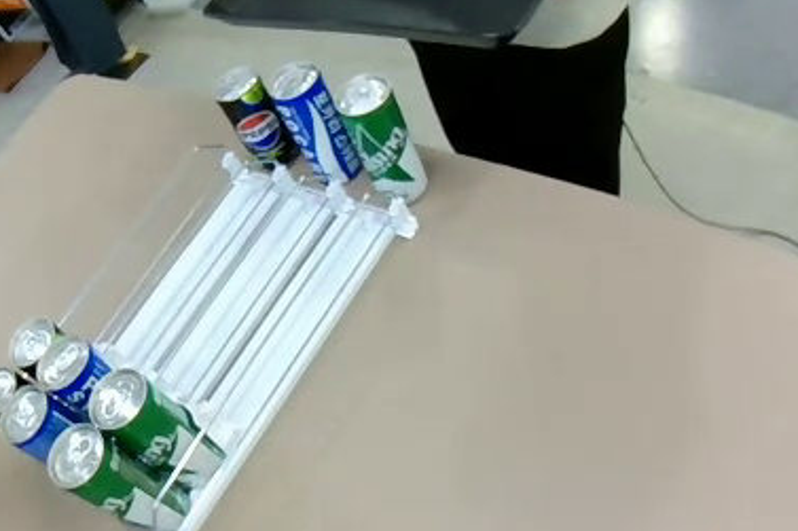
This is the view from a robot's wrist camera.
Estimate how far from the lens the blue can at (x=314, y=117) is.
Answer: approx. 71 cm
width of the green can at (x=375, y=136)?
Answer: approx. 5 cm
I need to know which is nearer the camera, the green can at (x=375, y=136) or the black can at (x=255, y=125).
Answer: the green can
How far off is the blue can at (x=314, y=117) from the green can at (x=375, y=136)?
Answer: approx. 7 cm
